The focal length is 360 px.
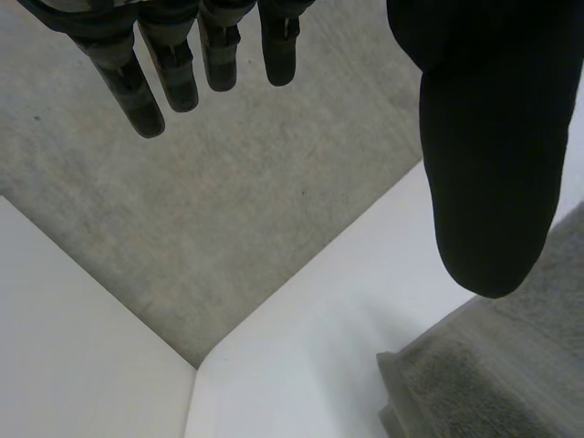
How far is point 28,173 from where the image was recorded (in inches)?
22.03

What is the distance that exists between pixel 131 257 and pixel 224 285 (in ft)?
0.534

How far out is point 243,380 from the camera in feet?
1.566

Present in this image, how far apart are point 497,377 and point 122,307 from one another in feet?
1.836

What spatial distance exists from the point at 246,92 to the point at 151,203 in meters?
0.242

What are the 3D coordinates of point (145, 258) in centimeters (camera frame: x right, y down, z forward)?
(-25.2, 6.3, 61.0)

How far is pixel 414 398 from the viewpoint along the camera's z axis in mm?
246

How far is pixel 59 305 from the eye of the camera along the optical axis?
48.0 centimetres

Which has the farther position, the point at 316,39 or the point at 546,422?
the point at 316,39

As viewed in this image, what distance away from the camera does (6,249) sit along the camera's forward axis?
479 mm

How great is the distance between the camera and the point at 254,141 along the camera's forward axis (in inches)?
23.72

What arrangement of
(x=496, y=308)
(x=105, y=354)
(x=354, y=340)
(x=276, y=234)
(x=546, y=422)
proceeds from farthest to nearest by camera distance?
(x=276, y=234), (x=105, y=354), (x=354, y=340), (x=496, y=308), (x=546, y=422)

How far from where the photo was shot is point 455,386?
9.10 inches

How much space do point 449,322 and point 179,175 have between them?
469 millimetres

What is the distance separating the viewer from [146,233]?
1.978ft

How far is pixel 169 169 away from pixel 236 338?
30.6 centimetres

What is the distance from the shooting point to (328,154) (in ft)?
2.052

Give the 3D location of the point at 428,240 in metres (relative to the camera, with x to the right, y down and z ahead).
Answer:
(0.158, 0.021, 0.418)

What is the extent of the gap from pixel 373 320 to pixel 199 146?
39.6cm

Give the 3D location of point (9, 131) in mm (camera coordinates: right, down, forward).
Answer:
(-435, -139, 545)

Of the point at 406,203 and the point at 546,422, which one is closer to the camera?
the point at 546,422

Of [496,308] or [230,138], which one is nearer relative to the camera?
[496,308]

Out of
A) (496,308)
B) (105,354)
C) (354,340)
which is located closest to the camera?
(496,308)
